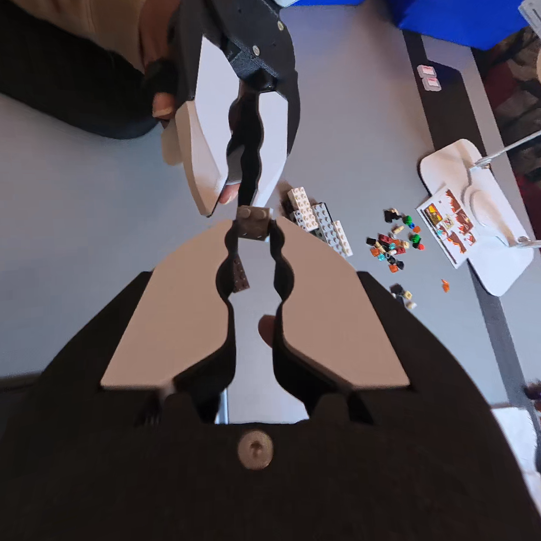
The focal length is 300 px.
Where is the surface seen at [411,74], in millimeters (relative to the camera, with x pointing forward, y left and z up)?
(471, -231, 324)

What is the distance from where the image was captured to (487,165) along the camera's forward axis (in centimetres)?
46.6

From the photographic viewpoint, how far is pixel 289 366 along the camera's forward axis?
0.243 feet

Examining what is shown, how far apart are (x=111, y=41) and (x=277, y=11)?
13.3 centimetres

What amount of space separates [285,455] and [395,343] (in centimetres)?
3.9

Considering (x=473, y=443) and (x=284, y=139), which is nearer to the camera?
(x=473, y=443)

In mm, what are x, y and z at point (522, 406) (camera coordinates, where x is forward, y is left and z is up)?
(427, -326, -174)

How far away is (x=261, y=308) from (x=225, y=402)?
0.279 ft

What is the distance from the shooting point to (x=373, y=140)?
40.2 cm

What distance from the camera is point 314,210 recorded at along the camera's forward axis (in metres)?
0.32

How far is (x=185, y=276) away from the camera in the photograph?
0.09 m

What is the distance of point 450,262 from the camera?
421 mm

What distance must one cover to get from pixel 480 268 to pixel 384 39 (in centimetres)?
38.8

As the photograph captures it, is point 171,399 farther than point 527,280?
No

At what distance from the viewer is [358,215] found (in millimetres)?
365

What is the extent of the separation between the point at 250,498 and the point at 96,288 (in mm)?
228

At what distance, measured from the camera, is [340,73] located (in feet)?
1.31

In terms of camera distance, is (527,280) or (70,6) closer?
(70,6)

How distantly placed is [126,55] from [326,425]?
0.28 meters

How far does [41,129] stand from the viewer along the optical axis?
0.23 m

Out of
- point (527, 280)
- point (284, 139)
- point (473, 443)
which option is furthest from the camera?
point (527, 280)

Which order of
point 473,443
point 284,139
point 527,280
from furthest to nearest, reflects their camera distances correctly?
point 527,280 > point 284,139 > point 473,443

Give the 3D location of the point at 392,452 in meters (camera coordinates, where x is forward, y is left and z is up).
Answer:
(0.054, -0.020, -0.030)
